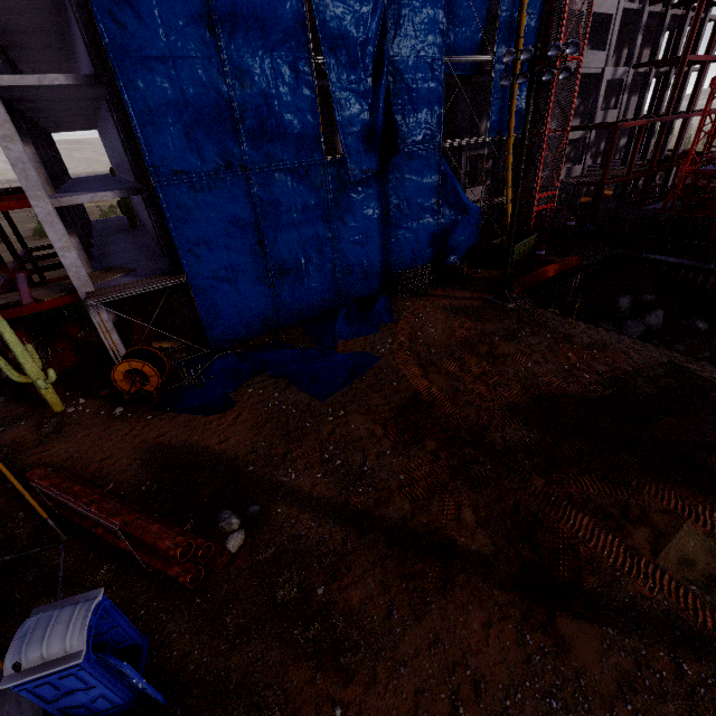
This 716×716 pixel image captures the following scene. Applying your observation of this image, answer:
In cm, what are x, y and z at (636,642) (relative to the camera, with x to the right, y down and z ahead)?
(549, 562, 707)

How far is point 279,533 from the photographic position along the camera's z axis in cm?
965

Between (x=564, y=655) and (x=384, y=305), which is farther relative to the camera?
(x=384, y=305)

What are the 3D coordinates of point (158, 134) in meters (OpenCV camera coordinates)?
(-7.80, -8.72, 13.98)

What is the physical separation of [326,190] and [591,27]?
33.5 metres

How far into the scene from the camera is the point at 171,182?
14.8 metres

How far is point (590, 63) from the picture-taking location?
28109 mm

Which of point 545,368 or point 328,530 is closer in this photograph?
point 328,530

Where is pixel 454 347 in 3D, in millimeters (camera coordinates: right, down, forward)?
(4600, -505, 17016)

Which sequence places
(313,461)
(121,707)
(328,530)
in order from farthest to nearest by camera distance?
(313,461), (328,530), (121,707)

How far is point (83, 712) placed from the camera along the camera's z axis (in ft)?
21.3

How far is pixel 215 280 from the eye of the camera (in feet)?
56.9

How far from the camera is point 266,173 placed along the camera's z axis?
1670 centimetres

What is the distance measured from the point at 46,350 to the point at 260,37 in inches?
771

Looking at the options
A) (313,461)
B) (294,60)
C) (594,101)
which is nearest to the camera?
(313,461)

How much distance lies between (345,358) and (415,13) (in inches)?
676

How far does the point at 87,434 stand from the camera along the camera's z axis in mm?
13906

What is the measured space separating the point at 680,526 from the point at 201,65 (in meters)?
21.6

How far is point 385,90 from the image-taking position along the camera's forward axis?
18094 millimetres

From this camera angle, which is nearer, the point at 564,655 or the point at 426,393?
the point at 564,655

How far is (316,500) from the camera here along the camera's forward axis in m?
10.5

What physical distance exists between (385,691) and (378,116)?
21612 mm

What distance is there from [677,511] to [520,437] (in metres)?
4.14
